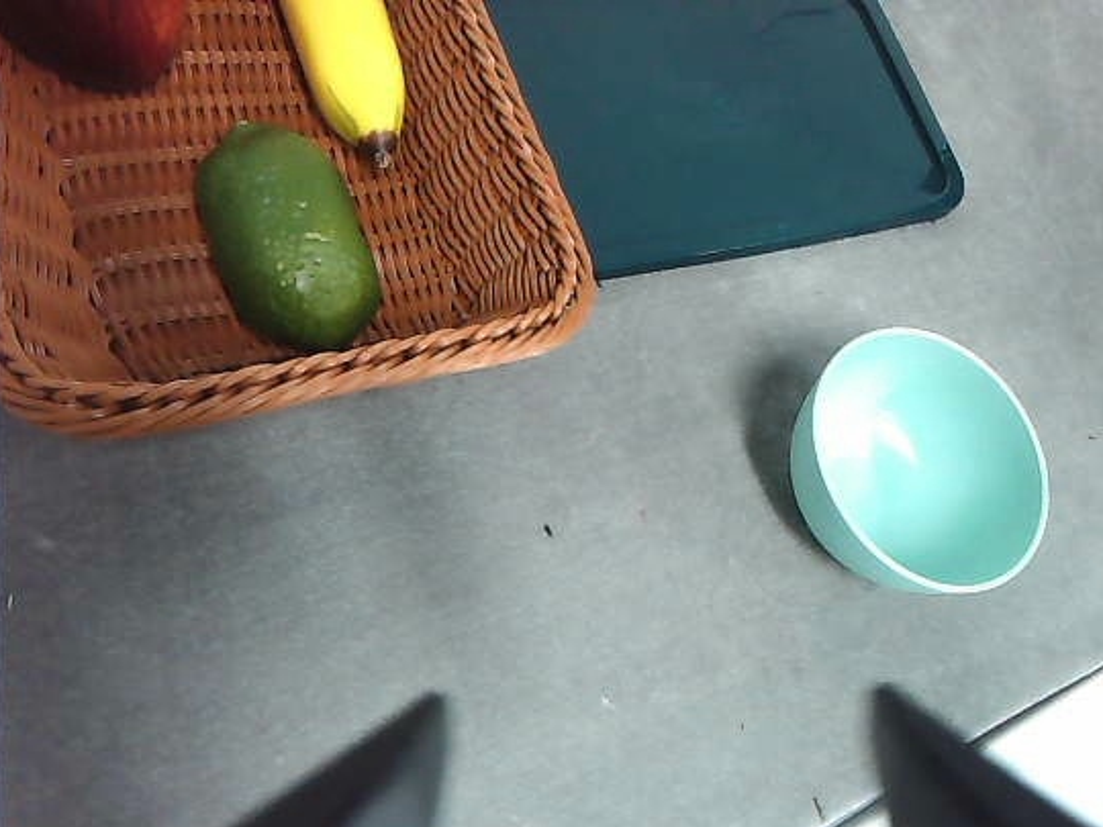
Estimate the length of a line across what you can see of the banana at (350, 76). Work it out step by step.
Physical size ≈ 3.6 cm
Opposite edges: (310, 91), (399, 59)
Apparent size = √((399 - 310)² + (91 - 59)²) = 95 px
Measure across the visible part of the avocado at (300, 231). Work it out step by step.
Physical size ≈ 4.8 cm
Opposite edges: (215, 264), (353, 212)
Apparent size = √((353 - 215)² + (264 - 212)²) = 147 px
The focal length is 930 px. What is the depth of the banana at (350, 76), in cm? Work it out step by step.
Depth = focal length × physical size / apparent size = 930 × 3.6 / 95 = 35.2 cm
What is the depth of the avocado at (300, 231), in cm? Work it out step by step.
Depth = focal length × physical size / apparent size = 930 × 4.8 / 147 = 30.4 cm
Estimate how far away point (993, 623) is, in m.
0.450
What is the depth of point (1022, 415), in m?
0.425
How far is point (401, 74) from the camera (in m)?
0.364
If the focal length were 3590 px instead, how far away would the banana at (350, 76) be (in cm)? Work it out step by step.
Depth = focal length × physical size / apparent size = 3590 × 3.6 / 95 = 136.0 cm
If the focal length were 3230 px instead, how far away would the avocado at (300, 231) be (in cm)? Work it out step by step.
Depth = focal length × physical size / apparent size = 3230 × 4.8 / 147 = 105.5 cm
